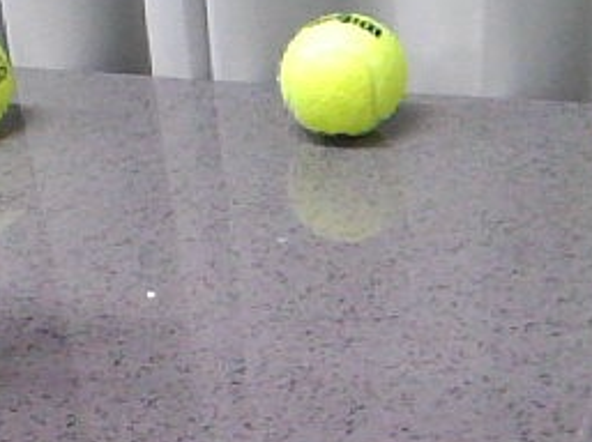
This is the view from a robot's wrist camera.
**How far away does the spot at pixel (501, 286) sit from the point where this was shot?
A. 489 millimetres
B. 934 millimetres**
A.

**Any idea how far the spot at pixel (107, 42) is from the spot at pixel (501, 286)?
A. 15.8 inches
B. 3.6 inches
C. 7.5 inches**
A.

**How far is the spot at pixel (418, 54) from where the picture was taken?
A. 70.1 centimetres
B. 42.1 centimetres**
A.

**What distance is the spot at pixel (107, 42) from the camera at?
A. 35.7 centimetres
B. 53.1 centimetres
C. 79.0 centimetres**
C.

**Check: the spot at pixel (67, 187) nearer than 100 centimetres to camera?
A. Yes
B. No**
A.

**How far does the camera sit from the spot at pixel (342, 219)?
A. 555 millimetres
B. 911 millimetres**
A.

